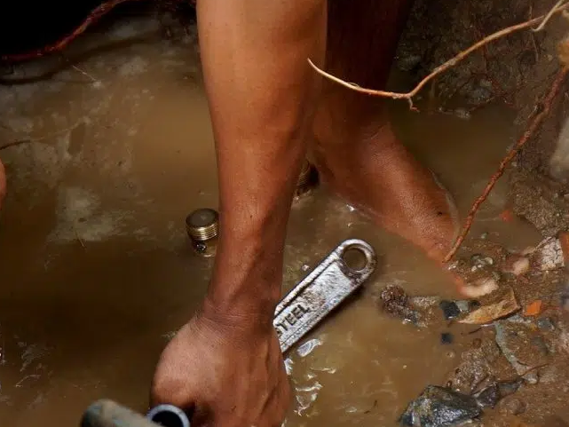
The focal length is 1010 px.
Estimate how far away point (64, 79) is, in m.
1.04
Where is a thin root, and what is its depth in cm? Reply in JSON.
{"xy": [463, 53], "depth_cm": 60.2}
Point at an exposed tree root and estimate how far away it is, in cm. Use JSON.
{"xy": [509, 159], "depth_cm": 73.4}
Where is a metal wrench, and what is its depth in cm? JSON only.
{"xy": [288, 327], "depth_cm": 76.6}
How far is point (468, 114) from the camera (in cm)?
90.8
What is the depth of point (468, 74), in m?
0.91
